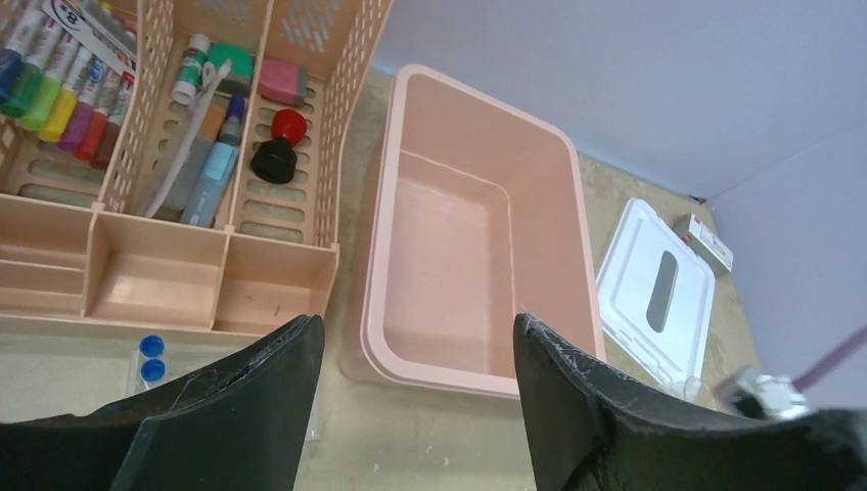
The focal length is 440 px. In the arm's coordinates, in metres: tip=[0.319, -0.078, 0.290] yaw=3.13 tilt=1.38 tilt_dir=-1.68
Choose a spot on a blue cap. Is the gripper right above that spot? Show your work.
Blue cap: pixel (151, 347)
Where the gripper would land: (272, 428)
Gap right in the image ~ -0.093 m
Gap up in the image ~ 0.031 m
Image right, in the arm's axes = (cos(yaw), sin(yaw)) = (cos(3.13), sin(3.13)) = (-1.000, 0.012)
Image up, in the arm's axes = (-sin(yaw), cos(yaw)) = (-0.012, -1.000)
Move = gap right * image right + gap up * image up = -0.093 * (-1.000, 0.012) + 0.031 * (-0.012, -1.000) = (0.093, -0.032) m
Target = tip + move = (0.319, -0.078) + (0.093, -0.032) = (0.412, -0.110) m
Length of the move = sqrt(0.093**2 + (-0.032)**2) = 0.098 m
Lined up (within 0.02 m)? 0.098 >= 0.02, so no
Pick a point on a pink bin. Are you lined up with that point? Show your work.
Pink bin: pixel (473, 248)
Where the gripper would land: (272, 428)
Gap right in the image ~ 0.196 m
Gap up in the image ~ 0.220 m
Image right, in the arm's axes = (cos(yaw), sin(yaw)) = (cos(3.13), sin(3.13)) = (-1.000, 0.012)
Image up, in the arm's axes = (-sin(yaw), cos(yaw)) = (-0.012, -1.000)
Move = gap right * image right + gap up * image up = 0.196 * (-1.000, 0.012) + 0.220 * (-0.012, -1.000) = (-0.199, -0.218) m
Target = tip + move = (0.319, -0.078) + (-0.199, -0.218) = (0.120, -0.296) m
Length of the move = sqrt((-0.199)**2 + (-0.218)**2) = 0.295 m
Lined up (within 0.02 m)? 0.295 >= 0.02, so no
